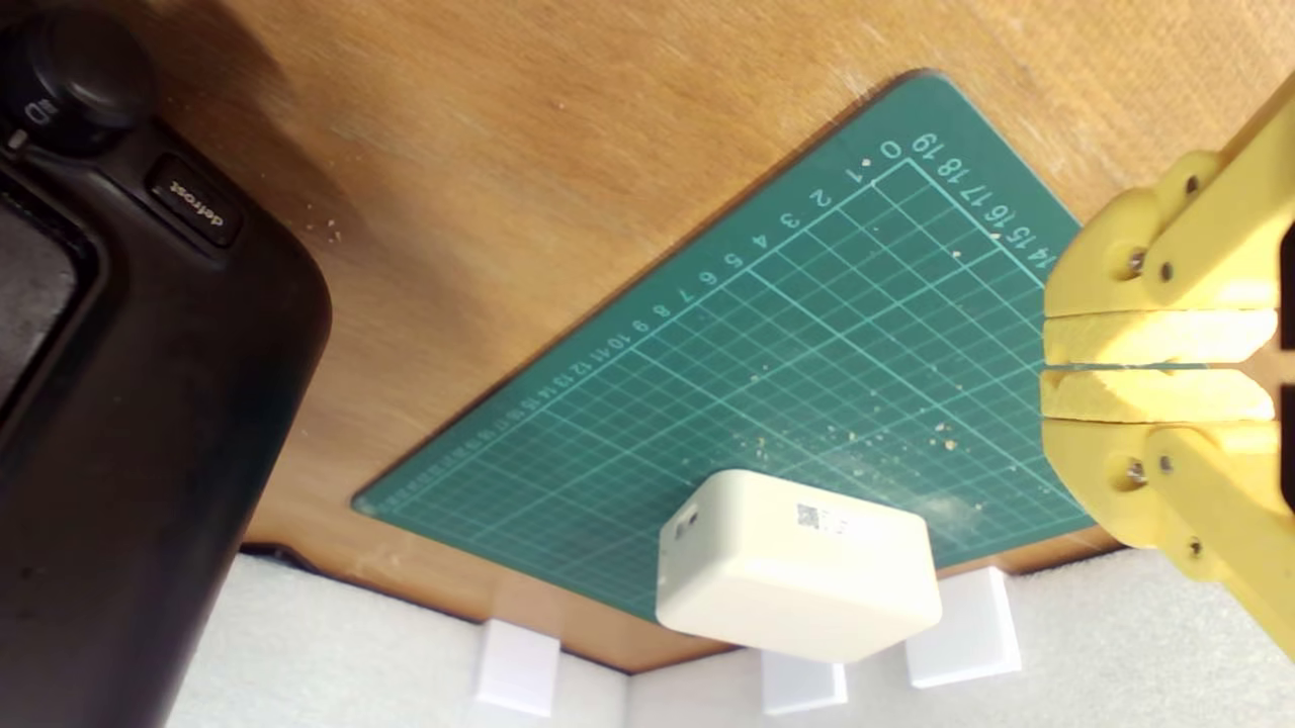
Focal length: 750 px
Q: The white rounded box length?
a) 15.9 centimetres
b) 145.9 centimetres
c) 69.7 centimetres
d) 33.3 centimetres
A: a)
